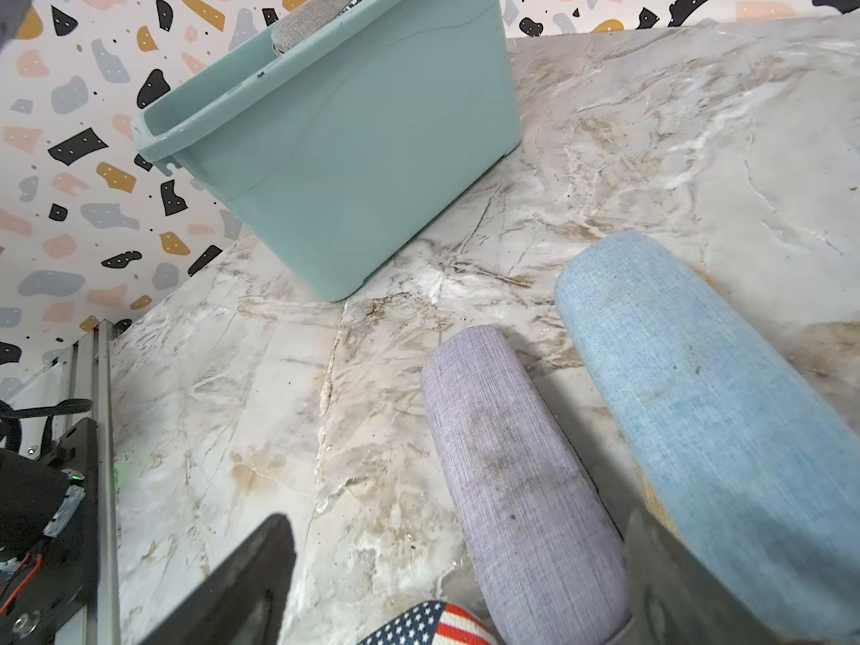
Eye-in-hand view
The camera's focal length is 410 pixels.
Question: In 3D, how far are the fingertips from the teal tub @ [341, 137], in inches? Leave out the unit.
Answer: 11.0

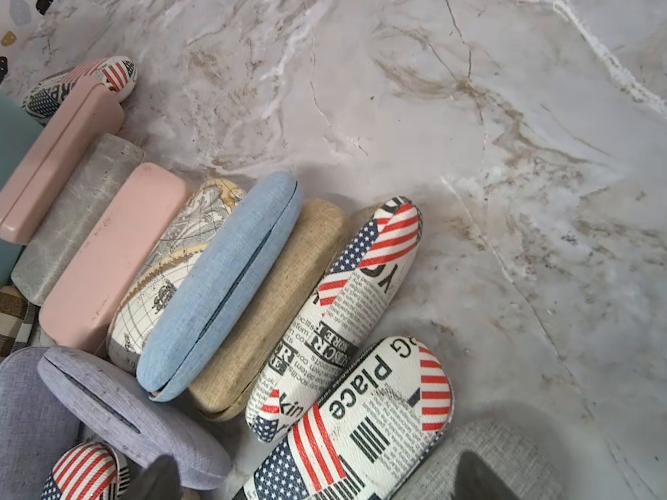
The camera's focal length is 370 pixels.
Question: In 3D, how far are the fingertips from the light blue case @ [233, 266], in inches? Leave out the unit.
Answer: 6.0

